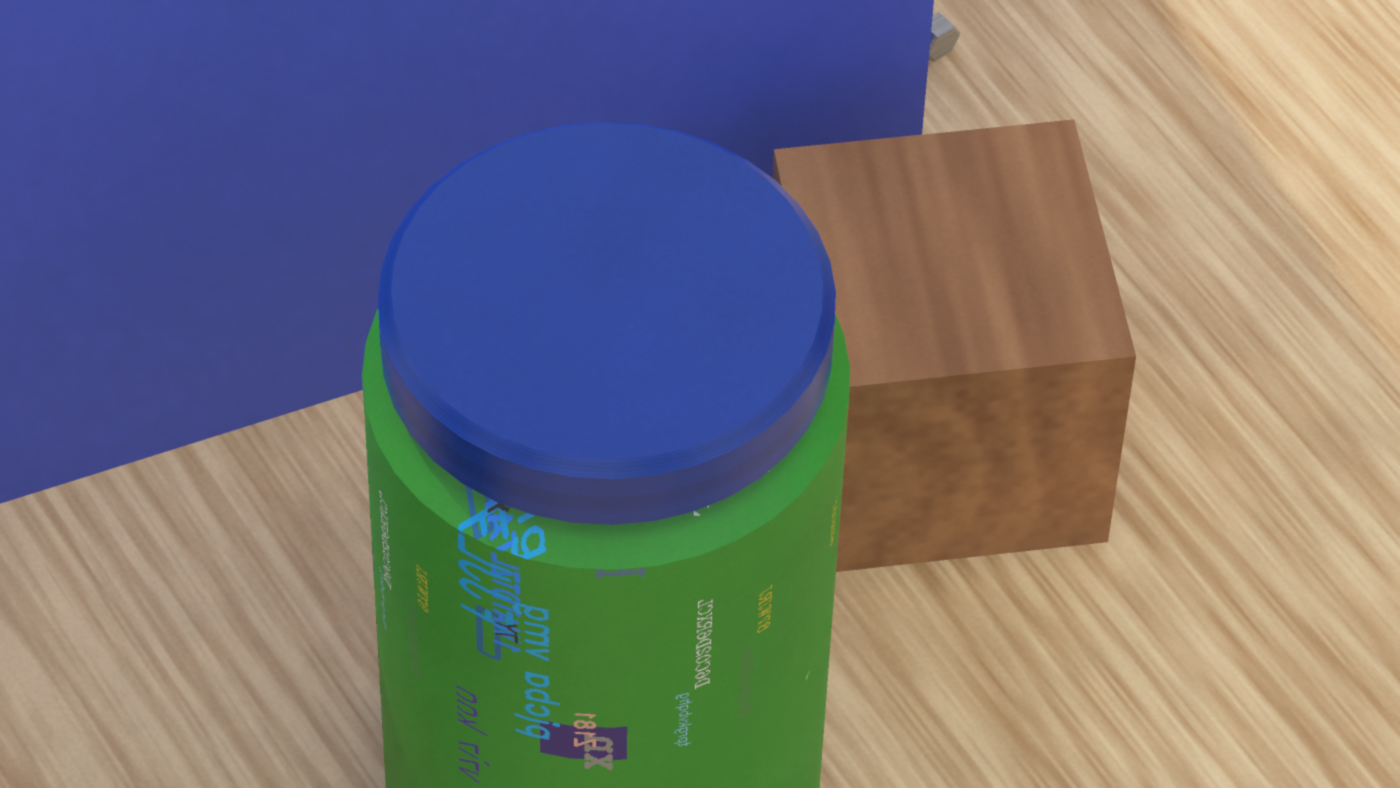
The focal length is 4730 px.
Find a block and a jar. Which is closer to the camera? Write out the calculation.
Block: pixel (970, 341), depth: about 80.8 cm
Jar: pixel (605, 470), depth: about 67.2 cm
Compare the depths: 67.2 < 80.8
Closer: jar
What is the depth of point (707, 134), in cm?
85.0
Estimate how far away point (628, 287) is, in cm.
69.1
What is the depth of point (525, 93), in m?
0.821
